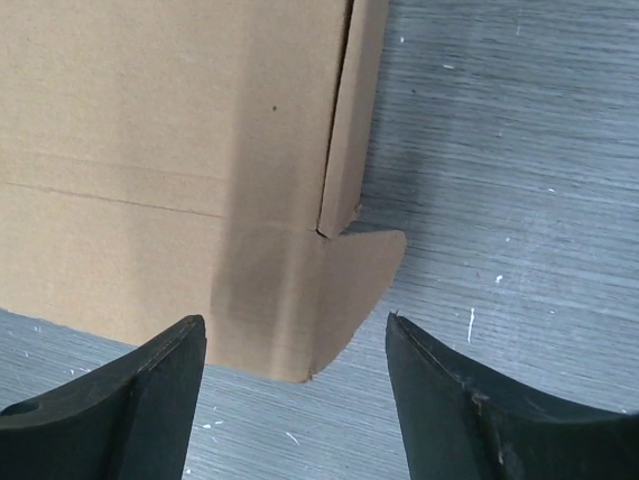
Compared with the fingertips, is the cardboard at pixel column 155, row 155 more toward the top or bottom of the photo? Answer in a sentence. The cardboard at pixel column 155, row 155 is nearer the top of the photo than the fingertips.
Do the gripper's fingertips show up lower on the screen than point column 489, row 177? Yes.
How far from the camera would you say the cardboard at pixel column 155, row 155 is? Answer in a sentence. The picture puts the cardboard at pixel column 155, row 155 at a depth of 144 millimeters.
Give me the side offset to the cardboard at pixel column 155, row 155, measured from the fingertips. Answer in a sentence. Measured left/right from the fingertips, the cardboard at pixel column 155, row 155 sits 45 millimeters left.
